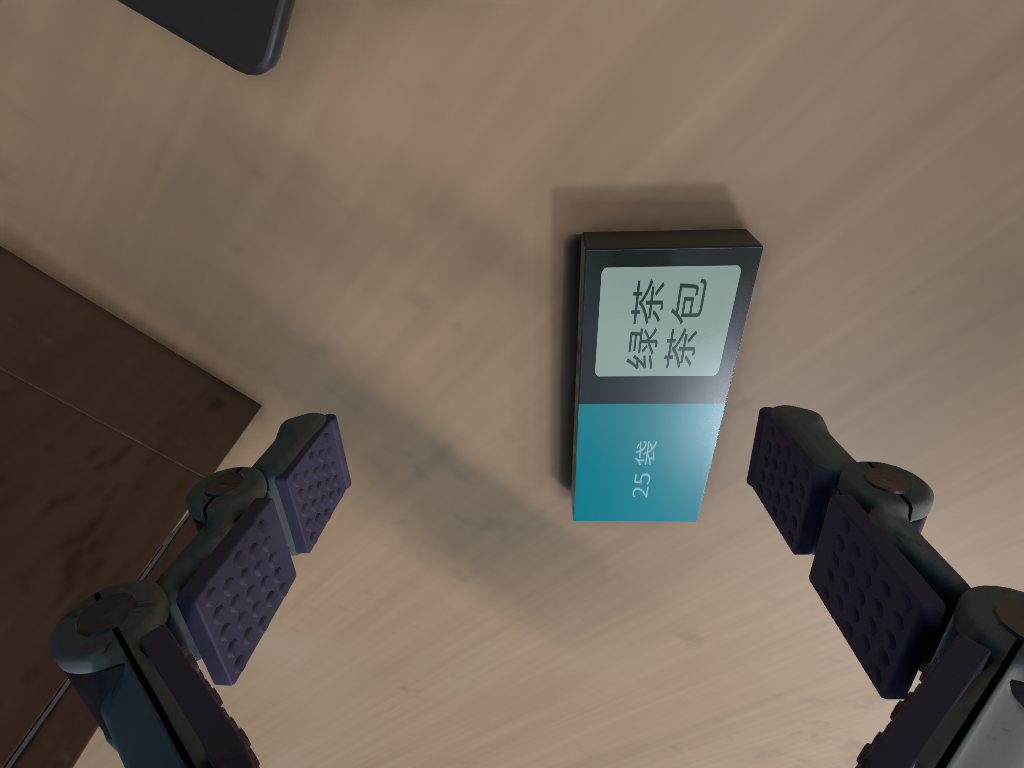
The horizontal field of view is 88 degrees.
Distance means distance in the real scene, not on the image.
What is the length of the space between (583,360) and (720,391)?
8.1 centimetres

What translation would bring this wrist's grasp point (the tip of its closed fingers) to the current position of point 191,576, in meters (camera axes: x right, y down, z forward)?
(-0.064, 0.018, -0.046)

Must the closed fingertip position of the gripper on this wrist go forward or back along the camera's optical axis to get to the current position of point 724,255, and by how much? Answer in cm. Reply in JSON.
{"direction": "forward", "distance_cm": 11.7}

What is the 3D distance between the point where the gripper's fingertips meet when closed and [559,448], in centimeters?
22.8

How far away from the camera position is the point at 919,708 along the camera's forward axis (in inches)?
2.50

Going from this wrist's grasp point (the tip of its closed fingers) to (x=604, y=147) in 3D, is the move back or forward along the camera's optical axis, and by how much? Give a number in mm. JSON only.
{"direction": "forward", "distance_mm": 115}

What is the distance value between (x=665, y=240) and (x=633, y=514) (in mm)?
188

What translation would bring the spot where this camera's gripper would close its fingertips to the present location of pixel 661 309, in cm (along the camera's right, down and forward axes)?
(6.9, -5.5, 13.4)

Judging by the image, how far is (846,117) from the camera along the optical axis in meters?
0.243

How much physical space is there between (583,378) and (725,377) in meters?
0.079

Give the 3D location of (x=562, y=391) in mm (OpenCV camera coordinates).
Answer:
(32, 5, 336)

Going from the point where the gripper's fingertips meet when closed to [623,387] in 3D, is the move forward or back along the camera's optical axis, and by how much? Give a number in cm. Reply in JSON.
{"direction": "forward", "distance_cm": 16.3}

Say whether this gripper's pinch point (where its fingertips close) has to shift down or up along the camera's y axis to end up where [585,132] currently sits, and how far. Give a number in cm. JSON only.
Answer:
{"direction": "up", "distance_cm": 13.6}

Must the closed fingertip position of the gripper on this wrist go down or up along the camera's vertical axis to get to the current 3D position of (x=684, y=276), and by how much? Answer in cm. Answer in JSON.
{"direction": "up", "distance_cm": 7.0}

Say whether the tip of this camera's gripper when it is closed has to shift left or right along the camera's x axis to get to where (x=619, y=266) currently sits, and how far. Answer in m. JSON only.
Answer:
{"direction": "right", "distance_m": 0.045}

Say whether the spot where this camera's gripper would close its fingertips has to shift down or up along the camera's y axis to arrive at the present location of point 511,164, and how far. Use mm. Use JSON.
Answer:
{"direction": "up", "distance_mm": 124}

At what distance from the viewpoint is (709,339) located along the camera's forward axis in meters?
0.282

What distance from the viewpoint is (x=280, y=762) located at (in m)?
0.691

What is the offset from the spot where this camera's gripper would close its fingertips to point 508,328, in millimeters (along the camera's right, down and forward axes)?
(-10, -49, 173)

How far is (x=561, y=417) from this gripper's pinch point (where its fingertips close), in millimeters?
211
